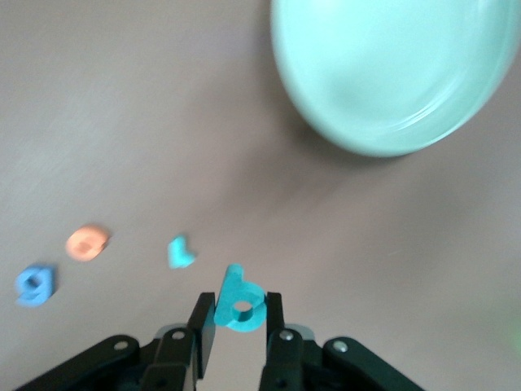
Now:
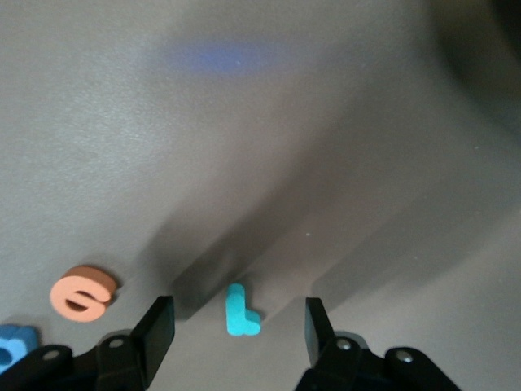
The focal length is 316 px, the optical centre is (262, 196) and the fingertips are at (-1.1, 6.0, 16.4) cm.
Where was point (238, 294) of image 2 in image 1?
[181, 240]
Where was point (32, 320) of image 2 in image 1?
[52, 261]
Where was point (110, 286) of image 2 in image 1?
[104, 237]
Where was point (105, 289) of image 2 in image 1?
[101, 239]
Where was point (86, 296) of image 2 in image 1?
[88, 244]
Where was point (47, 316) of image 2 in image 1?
[62, 258]
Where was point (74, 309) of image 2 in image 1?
[79, 253]
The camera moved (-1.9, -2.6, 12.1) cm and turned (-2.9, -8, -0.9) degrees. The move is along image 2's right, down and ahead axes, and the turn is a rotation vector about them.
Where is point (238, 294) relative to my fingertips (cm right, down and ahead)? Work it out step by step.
In image 1: (181, 240)
Lens distortion: small
Without the rotation = (181, 240) rotated by (2.9, 8, 0.9) degrees = (226, 222)
Parallax in y = 222 - 294 = -72 px
Pixels from centre = 222 - 196 = 26 px
Depth = (focal length * move down - pixels from centre * move ahead) / parallax = (316 * (-2.6) - 26 * 12.1) / (-72) = (-821.6 - 314.6) / (-72) = -1136.2 / (-72) = 15.8 cm
Right of the camera = (x - centre x) * depth / focal length = (238 - 262) * 15.8 / 316 = -1.2 cm
Down from the camera = (y - centre y) * depth / focal length = (294 - 196) * 15.8 / 316 = 4.9 cm
From the fingertips = (right, down, depth) - fingertips = (-1.2, 4.9, 15.8) - (-1.1, 6.0, 16.4) = (-0.1, -1.1, -0.6) cm
Between the fingers? maybe
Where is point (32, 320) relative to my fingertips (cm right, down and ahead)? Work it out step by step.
In image 1: (52, 261)
Lens distortion: small
Without the rotation = (52, 261) rotated by (2.9, 8, 0.9) degrees = (111, 237)
Parallax in y = 237 - 320 = -83 px
Pixels from centre = 237 - 196 = 41 px
Depth = (focal length * move down - pixels from centre * move ahead) / parallax = (316 * (-2.6) - 41 * 12.1) / (-83) = (-821.6 - 496.1) / (-83) = -1317.7 / (-83) = 15.9 cm
Right of the camera = (x - centre x) * depth / focal length = (32 - 262) * 15.9 / 316 = -11.6 cm
Down from the camera = (y - centre y) * depth / focal length = (320 - 196) * 15.9 / 316 = 6.2 cm
From the fingertips = (right, down, depth) - fingertips = (-11.6, 6.2, 15.9) - (-1.1, 6.0, 16.4) = (-10.5, 0.2, -0.5) cm
Between the fingers? no
